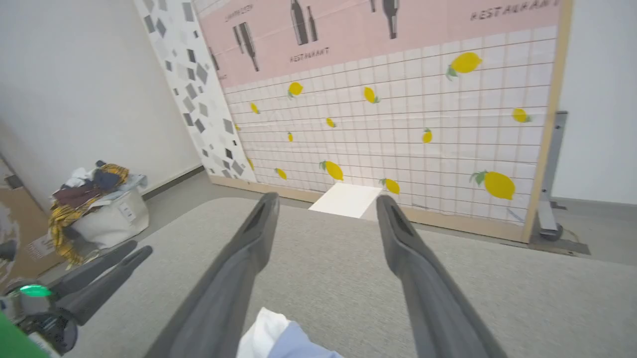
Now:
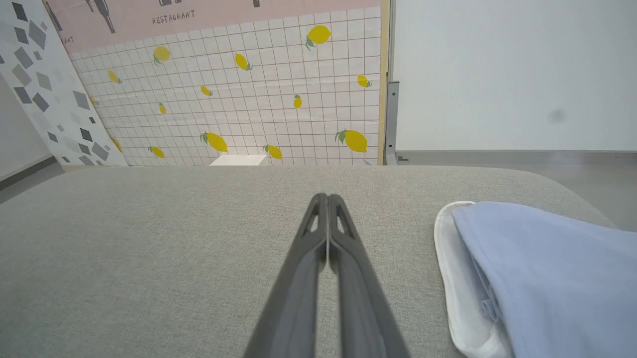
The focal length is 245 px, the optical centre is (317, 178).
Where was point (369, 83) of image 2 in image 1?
[529, 118]
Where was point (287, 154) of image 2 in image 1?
[406, 190]
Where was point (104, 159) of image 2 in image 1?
[240, 174]
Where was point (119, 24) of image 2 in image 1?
[263, 63]
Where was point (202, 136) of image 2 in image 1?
[321, 164]
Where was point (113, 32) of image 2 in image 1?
[257, 70]
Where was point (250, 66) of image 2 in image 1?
[377, 99]
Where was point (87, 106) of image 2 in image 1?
[232, 131]
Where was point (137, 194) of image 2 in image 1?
[276, 243]
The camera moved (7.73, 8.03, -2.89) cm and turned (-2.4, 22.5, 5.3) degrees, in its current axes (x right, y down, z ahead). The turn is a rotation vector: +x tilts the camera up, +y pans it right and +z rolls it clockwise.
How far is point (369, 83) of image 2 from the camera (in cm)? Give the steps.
Match in image 1: (529, 118)
Lens distortion: too large to triangulate
Depth ≈ 73.0 cm
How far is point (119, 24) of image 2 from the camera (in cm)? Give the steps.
Match in image 1: (263, 63)
Lens distortion: too large to triangulate
Depth ≈ 78.8 cm
